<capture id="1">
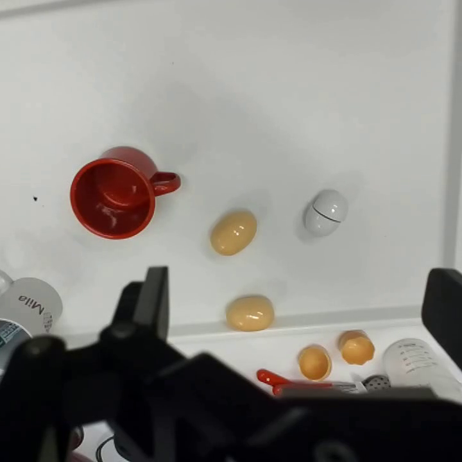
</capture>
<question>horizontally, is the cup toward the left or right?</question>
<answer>Left.</answer>
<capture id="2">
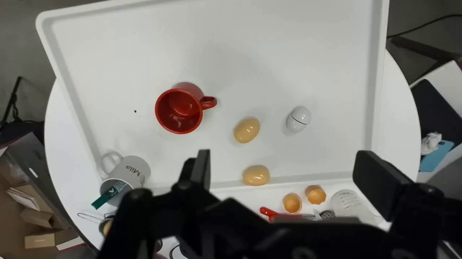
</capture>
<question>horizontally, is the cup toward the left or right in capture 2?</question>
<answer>Left.</answer>
